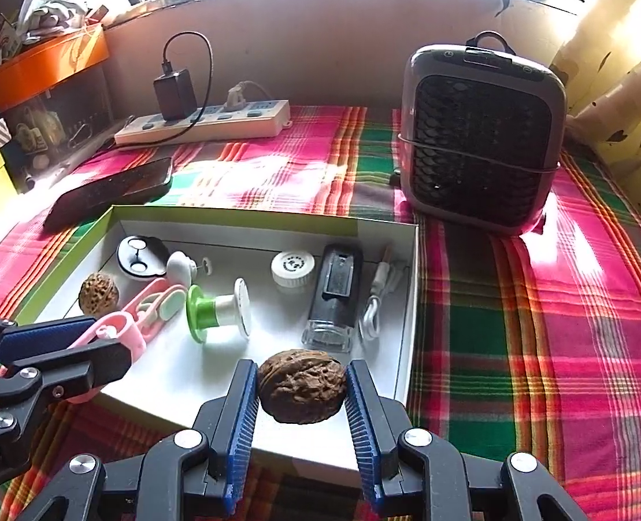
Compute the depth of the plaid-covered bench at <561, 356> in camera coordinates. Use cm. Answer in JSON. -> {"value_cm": 17.4}
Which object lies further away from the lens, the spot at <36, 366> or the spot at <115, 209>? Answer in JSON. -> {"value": "spot at <115, 209>"}
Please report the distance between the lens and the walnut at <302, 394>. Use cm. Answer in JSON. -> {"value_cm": 10.2}
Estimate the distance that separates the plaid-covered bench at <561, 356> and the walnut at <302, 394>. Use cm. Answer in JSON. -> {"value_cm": 17.0}
